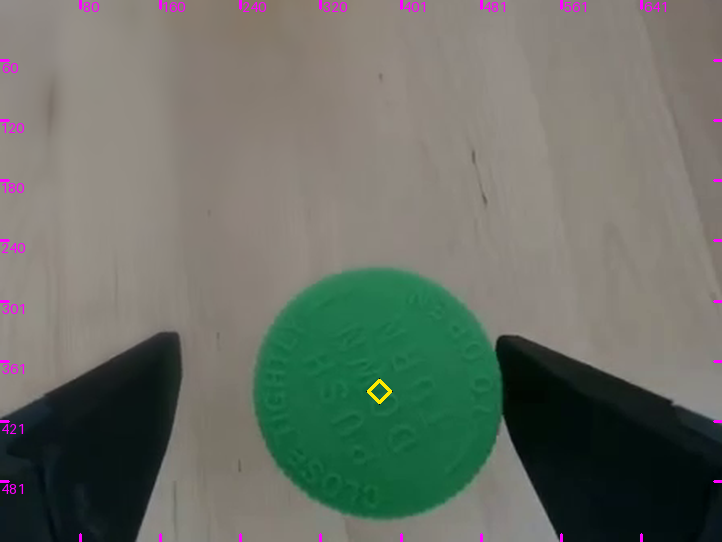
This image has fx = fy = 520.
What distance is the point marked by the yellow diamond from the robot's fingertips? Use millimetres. 24 mm, roughly.
